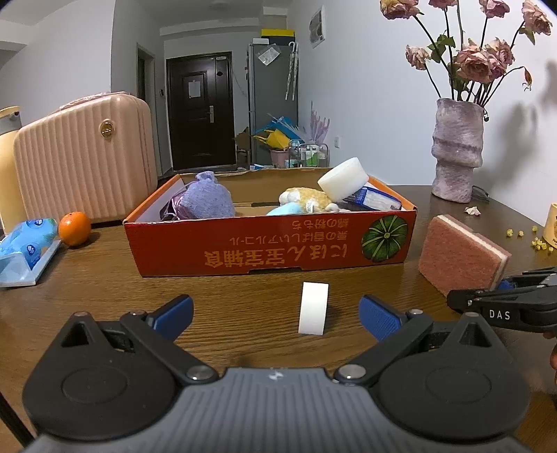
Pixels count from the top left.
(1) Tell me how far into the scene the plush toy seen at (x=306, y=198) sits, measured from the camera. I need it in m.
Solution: 0.312 metres
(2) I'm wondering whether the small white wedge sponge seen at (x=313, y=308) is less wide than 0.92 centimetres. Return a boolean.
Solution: False
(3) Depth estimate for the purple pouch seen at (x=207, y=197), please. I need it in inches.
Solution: 11.2 inches
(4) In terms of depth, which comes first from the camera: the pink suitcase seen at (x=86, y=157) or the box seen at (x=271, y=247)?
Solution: The box
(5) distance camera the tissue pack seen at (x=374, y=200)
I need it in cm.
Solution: 29.0 centimetres
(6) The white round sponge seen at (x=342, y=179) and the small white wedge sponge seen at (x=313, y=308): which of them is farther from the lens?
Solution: The white round sponge
